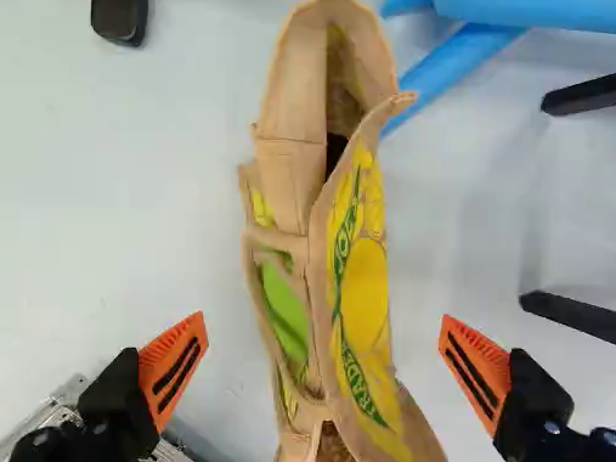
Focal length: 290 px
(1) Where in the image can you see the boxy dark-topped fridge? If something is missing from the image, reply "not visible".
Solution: not visible
(2) Depth to the spot at pixel (516, 368), please. No need to be exact. Say it as you would aloud.
Solution: One hundred sixteen millimetres.
(3) Can you see the bag?
Solution: Yes.
